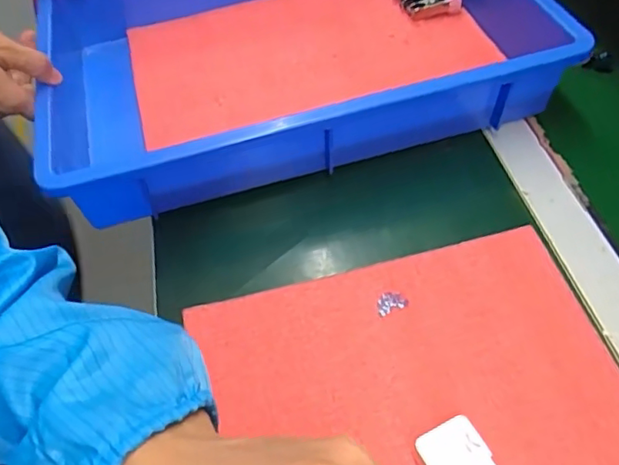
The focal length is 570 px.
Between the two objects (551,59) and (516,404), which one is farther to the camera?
(551,59)

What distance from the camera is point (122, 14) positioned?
582mm

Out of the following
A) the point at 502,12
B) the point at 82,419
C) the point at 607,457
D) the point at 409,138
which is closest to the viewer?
the point at 82,419

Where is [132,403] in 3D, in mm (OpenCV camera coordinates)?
(-77, 74, 247)

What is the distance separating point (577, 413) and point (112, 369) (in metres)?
0.271

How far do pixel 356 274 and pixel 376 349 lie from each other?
58 millimetres

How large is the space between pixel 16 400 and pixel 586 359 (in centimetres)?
33.3

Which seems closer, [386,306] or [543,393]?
[543,393]

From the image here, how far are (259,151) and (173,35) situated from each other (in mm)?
240

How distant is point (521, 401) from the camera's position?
0.364 metres

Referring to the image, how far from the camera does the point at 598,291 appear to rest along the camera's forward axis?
1.372 feet

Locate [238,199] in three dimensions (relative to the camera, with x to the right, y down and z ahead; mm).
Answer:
(-62, -28, 479)

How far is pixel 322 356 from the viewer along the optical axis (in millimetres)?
389

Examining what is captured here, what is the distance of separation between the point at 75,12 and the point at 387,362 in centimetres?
47.4

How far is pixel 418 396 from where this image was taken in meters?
0.371

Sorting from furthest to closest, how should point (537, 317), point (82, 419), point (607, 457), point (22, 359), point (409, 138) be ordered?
1. point (409, 138)
2. point (537, 317)
3. point (607, 457)
4. point (22, 359)
5. point (82, 419)

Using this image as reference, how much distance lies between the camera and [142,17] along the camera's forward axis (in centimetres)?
59.3

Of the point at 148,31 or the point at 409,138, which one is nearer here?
the point at 409,138

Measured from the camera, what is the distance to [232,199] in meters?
0.478

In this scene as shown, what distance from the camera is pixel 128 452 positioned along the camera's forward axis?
0.740 ft

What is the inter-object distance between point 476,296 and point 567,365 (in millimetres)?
68

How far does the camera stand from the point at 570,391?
36.4 centimetres

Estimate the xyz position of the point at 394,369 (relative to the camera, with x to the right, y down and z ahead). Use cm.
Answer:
(5.5, 9.0, 38.2)
